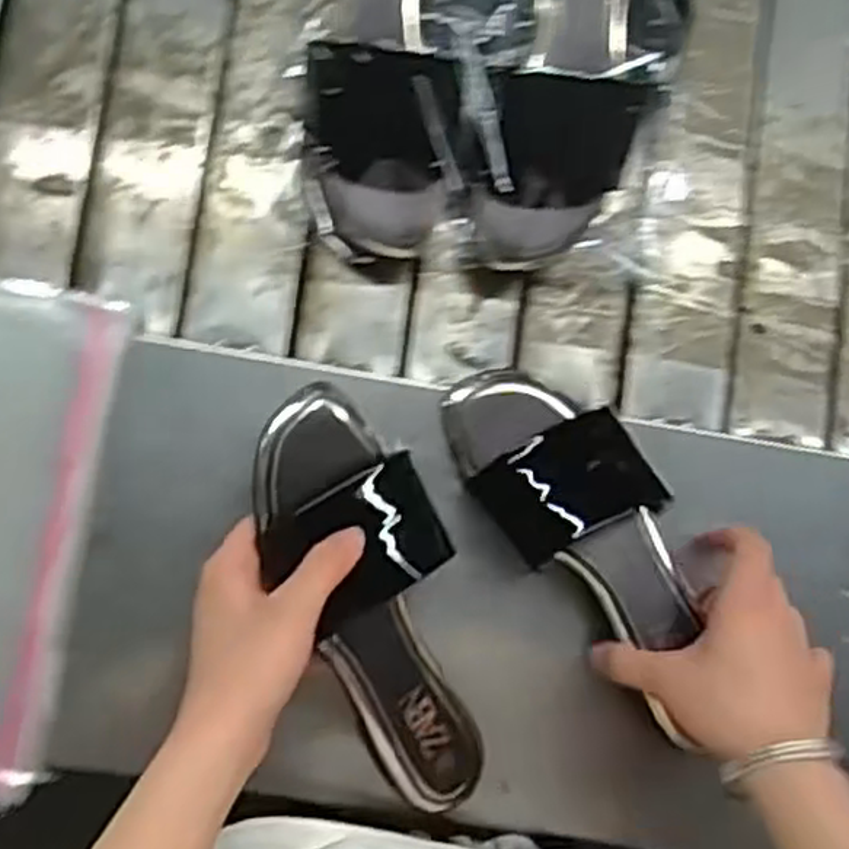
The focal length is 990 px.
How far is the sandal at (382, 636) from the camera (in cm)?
50.2
